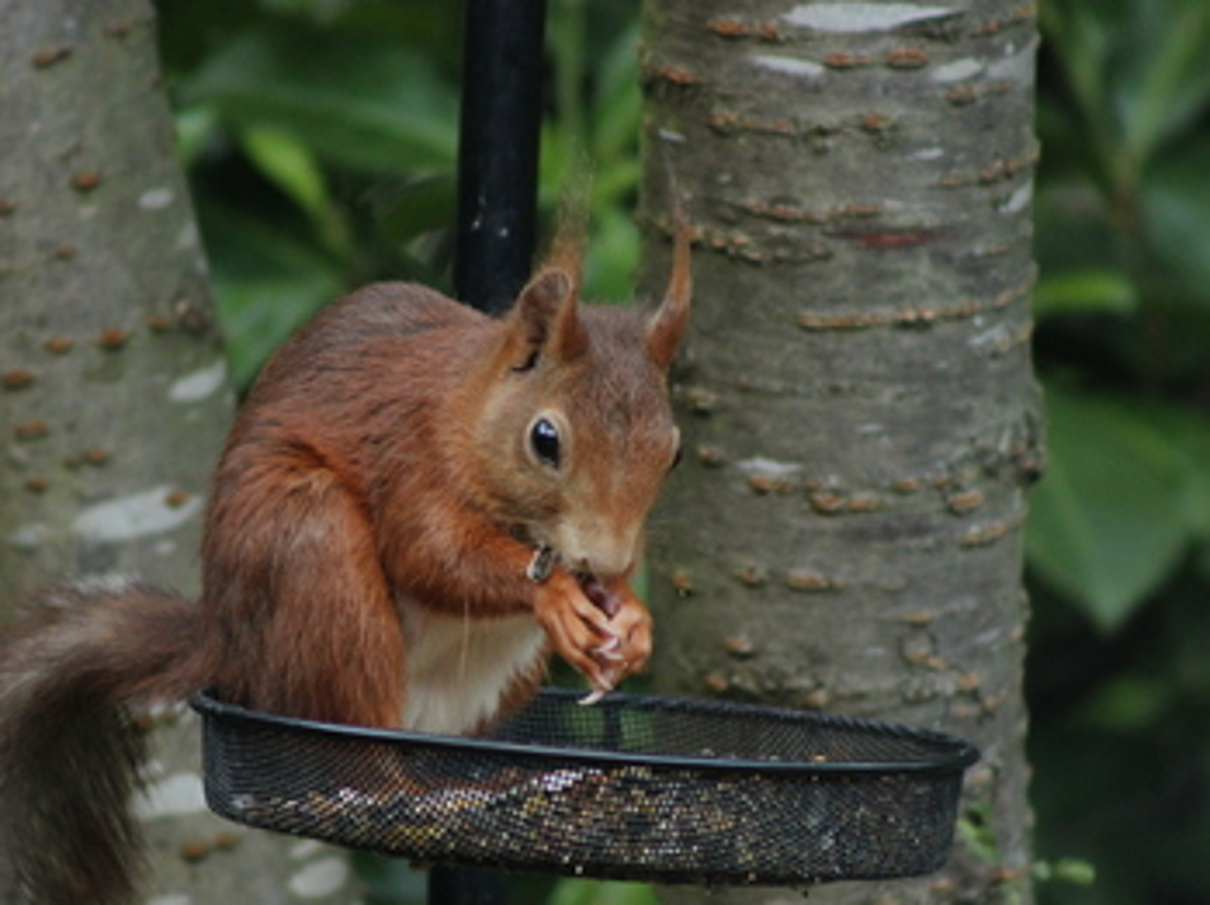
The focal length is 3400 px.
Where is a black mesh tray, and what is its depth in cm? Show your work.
Position in the image: (608, 788)
Opposite edges: (206, 774), (955, 802)
Size in pixels = √((955 - 206)² + (802 - 774)²) = 750 px
True size ≈ 18.0 cm
Distance from the camera = focal length · true size / size in pixels = 3400 · 18.0 / 750 = 81.6 cm
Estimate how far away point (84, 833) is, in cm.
100.4
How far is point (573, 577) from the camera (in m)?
0.883
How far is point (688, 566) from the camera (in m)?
1.021
